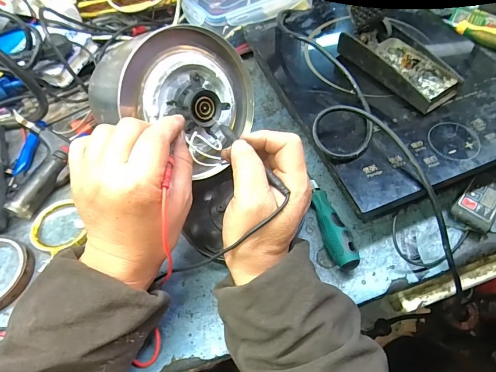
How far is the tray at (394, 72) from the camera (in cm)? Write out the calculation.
Endpoints: (342, 33), (442, 104)
Actual size ~ 16.3 cm
Size in pixels = sqrt((442 - 342)**2 + (104 - 33)**2) = 123 px
Focal length ~ 330 px
Distance = focal length * actual size / size in pixels = 330 * 16.3 / 123 = 43.7 cm
